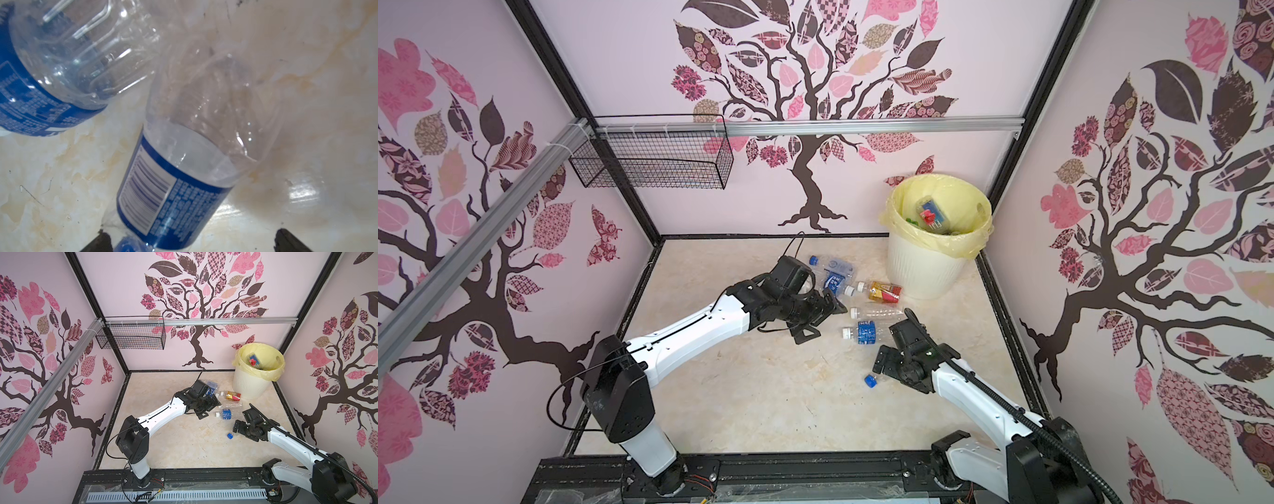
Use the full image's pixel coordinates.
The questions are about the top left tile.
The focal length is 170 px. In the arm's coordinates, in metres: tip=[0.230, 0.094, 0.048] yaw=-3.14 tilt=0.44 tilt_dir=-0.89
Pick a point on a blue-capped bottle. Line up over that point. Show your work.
Blue-capped bottle: pixel (175, 192)
Spot straight below the gripper: (190, 239)
Gap right in the image ≈ -0.002 m
Gap up in the image ≈ 0.032 m
Image right, in the arm's axes = (cos(yaw), sin(yaw)) = (cos(-3.14), sin(-3.14)) = (-1.000, -0.002)
Image up, in the arm's axes = (-sin(yaw), cos(yaw)) = (0.002, -1.000)
Move = gap right * image right + gap up * image up = -0.002 * (-1.000, -0.002) + 0.032 * (0.002, -1.000) = (0.002, -0.032) m
Target = tip + move = (0.230, 0.094) + (0.002, -0.032) = (0.232, 0.062) m
Distance to move = sqrt(0.002^2 + (-0.032)^2) = 0.032 m
Lined up before moving (within 0.02 m)? 0.032 >= 0.02, so no
